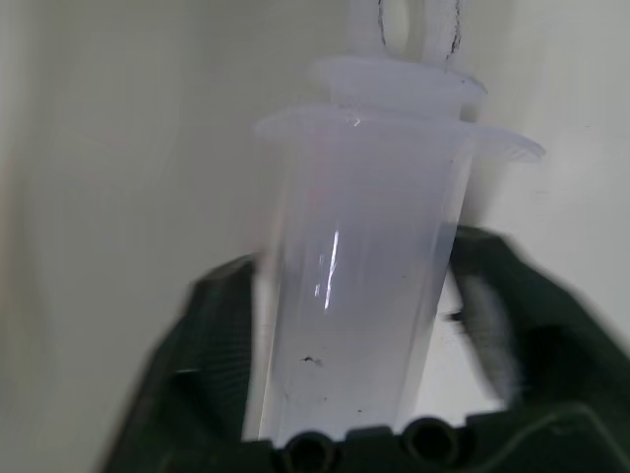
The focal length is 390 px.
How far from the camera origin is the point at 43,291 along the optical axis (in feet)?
0.36

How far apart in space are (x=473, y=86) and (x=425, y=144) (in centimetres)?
2.7

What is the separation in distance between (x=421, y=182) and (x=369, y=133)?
0.01m

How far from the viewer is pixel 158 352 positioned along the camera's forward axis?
0.07 meters

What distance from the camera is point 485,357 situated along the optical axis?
0.252 feet

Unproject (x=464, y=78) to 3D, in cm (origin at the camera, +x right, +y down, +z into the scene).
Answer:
(3.6, -3.7, 9.0)

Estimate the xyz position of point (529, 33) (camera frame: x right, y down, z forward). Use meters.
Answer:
(0.053, -0.049, 0.092)

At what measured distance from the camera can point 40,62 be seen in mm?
100

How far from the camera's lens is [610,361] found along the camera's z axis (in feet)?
0.21

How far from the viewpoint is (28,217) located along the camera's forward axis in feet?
0.35

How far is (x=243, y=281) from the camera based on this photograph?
0.294 ft

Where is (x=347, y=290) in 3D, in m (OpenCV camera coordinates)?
(0.009, 0.012, 0.087)

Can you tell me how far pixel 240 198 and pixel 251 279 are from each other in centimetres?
2.2

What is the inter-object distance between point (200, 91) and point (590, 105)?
0.317 feet

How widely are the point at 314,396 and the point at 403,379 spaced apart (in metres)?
0.02

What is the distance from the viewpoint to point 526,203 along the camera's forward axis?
96 millimetres

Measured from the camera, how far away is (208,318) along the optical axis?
0.240 ft

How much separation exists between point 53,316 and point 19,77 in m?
0.07
